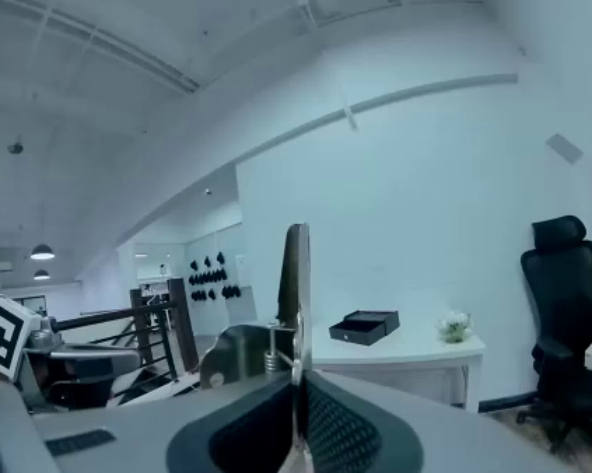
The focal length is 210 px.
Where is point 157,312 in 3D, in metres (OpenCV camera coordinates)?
(-1.554, 0.803, 2.020)

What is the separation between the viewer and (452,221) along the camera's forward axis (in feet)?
3.494

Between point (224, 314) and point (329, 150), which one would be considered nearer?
point (329, 150)

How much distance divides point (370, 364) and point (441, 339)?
0.300 metres

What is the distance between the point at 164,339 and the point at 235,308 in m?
2.409

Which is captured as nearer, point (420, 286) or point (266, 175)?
point (420, 286)

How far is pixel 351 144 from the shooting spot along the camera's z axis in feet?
4.583

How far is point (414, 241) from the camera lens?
1.156 meters

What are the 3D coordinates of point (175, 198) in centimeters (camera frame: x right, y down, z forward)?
(-136.7, -46.7, 226.3)

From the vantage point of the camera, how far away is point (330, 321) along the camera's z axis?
127.2 cm

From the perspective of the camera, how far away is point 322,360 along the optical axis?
0.747m

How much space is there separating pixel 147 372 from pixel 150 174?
2.890 m

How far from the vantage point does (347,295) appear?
1.308 meters

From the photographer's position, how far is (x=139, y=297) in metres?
2.913

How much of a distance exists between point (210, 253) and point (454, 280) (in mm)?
4672

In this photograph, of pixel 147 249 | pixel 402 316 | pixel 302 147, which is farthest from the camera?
pixel 147 249

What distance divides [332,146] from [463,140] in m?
0.859

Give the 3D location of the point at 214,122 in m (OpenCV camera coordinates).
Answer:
(-0.821, -1.180, 2.018)

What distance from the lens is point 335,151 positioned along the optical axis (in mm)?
1448

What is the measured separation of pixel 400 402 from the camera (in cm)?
6.3

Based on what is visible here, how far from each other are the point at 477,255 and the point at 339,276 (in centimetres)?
85.6

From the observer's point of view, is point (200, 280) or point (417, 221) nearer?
point (417, 221)

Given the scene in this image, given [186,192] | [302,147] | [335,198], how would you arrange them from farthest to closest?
[186,192]
[302,147]
[335,198]
